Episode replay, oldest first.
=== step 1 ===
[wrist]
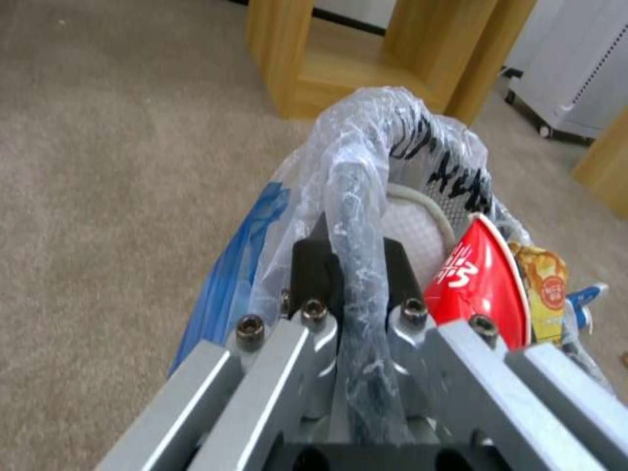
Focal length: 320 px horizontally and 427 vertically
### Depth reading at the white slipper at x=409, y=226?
6.5 inches.

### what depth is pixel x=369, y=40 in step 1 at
45.9 inches.

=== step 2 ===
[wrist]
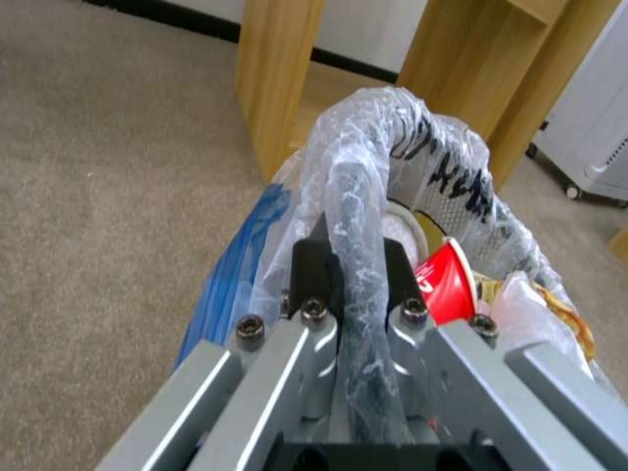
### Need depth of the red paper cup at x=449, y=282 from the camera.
6.9 inches.

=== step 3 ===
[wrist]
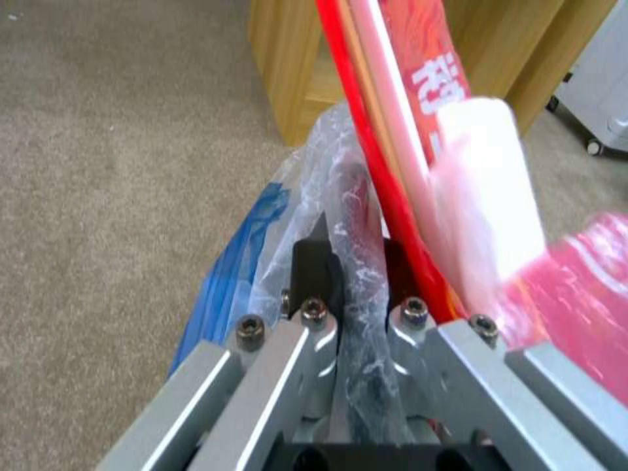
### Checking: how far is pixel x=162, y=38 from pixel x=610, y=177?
64.5 inches.

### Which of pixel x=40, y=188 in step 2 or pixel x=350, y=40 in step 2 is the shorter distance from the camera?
Pixel x=40, y=188 in step 2.

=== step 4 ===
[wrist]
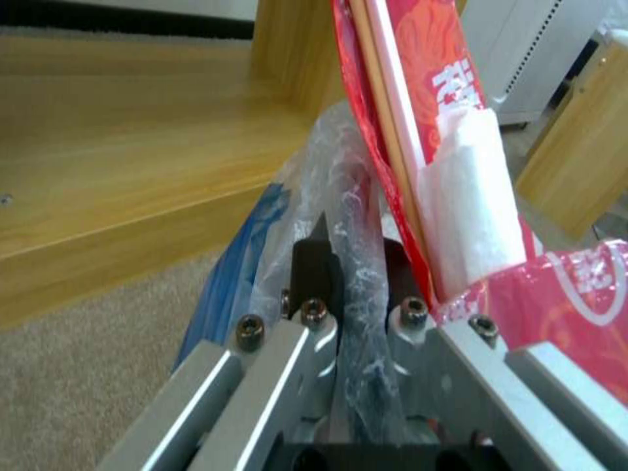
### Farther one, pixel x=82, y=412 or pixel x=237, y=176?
Pixel x=237, y=176.

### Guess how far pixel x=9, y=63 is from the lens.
19.1 inches.

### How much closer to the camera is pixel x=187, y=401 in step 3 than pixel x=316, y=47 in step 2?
43.5 inches.

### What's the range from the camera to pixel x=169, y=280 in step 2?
17.7 inches.

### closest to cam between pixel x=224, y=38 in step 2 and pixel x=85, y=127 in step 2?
Pixel x=85, y=127 in step 2.

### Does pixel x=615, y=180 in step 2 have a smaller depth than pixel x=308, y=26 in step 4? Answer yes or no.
No.

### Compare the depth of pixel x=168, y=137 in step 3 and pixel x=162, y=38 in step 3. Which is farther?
Pixel x=162, y=38 in step 3.

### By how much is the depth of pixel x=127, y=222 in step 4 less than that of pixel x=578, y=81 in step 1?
39.8 inches.

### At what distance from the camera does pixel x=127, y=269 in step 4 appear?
16.7 inches.

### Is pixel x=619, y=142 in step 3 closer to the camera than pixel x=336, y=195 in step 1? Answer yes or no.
No.

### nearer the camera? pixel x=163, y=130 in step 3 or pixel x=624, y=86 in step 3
Pixel x=163, y=130 in step 3.

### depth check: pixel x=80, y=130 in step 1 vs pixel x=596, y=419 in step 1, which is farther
Pixel x=80, y=130 in step 1.

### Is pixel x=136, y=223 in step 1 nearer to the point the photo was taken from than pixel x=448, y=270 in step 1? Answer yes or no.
No.

